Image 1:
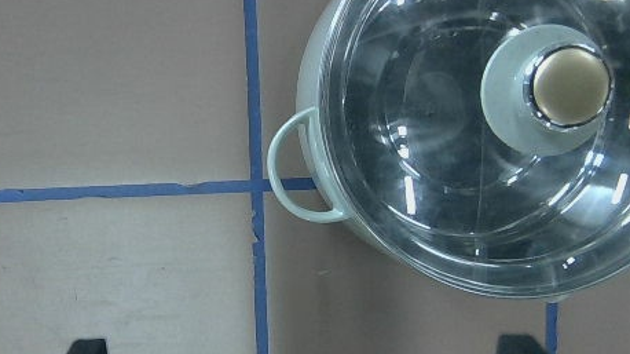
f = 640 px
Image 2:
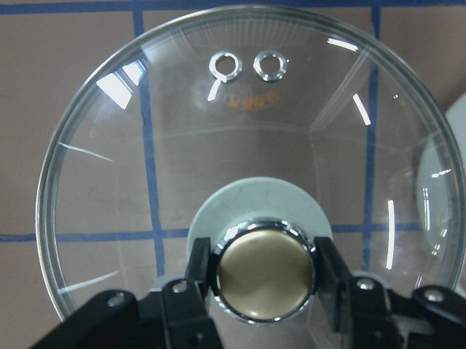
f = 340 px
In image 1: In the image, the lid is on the right.
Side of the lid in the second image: left.
